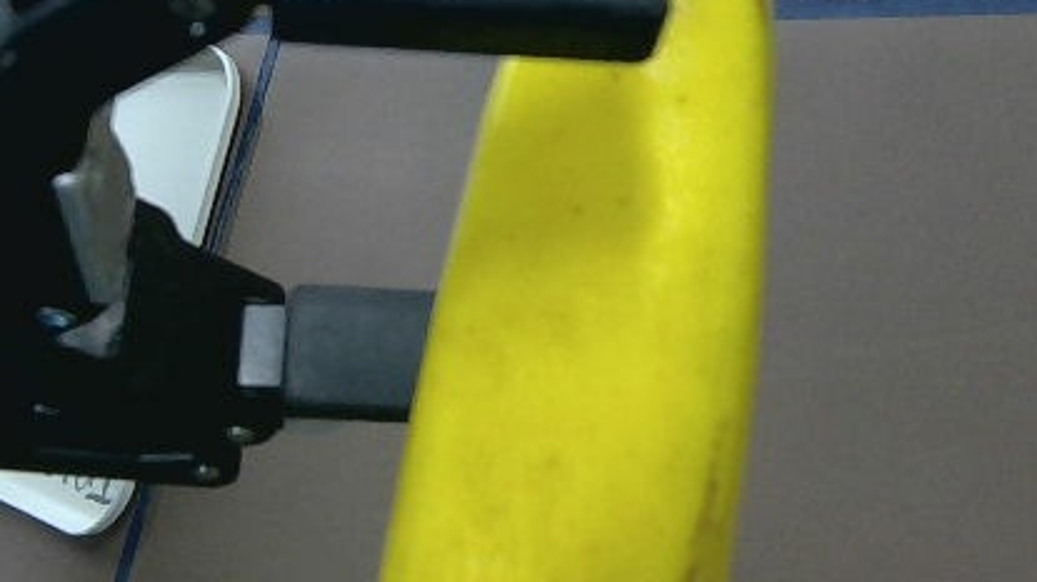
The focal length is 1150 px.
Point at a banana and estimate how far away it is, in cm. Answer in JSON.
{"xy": [555, 578], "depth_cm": 11.8}
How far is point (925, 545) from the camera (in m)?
0.34
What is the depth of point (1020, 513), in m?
0.33
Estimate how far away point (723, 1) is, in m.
0.14
